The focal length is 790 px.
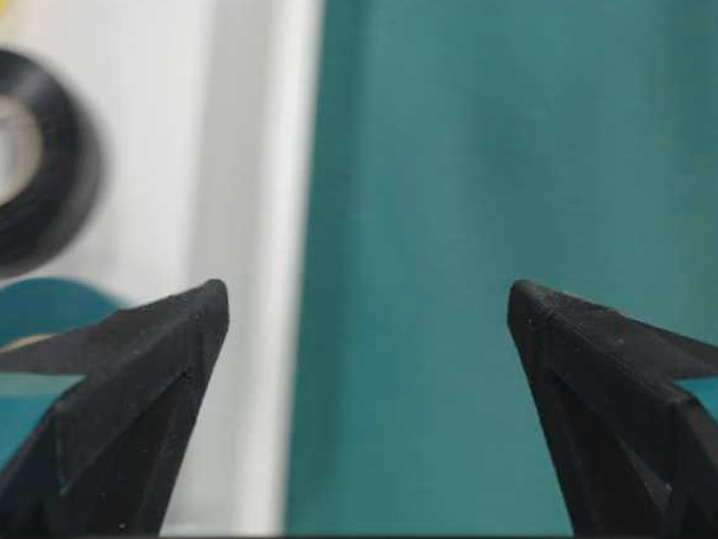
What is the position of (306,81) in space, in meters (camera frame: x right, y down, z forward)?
(-0.017, -0.062, 0.261)

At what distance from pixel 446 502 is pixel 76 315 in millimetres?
122

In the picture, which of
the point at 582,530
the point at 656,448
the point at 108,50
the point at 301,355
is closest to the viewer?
the point at 656,448

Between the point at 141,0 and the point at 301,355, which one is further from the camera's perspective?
the point at 141,0

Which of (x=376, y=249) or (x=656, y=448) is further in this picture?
(x=376, y=249)

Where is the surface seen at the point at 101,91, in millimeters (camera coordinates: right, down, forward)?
(-87, -60, 264)

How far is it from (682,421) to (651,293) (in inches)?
6.36

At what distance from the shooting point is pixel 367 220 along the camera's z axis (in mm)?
252

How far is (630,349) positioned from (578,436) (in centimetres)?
2.5

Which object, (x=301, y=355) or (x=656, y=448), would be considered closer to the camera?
(x=656, y=448)

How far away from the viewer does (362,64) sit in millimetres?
262

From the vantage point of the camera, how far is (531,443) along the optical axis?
0.776 ft

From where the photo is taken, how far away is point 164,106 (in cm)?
26.2

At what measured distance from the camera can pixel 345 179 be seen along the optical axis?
0.836ft

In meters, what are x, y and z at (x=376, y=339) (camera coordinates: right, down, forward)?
(0.005, 0.022, 0.245)

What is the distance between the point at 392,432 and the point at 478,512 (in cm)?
3.4

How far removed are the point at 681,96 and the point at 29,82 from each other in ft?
0.676

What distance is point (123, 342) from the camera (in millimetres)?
120

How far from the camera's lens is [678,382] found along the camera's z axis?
101 mm

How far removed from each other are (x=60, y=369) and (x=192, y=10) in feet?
0.623

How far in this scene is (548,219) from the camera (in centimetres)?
24.9

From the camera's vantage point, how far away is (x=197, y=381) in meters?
0.148

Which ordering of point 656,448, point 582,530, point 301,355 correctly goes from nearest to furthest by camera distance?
point 656,448
point 582,530
point 301,355
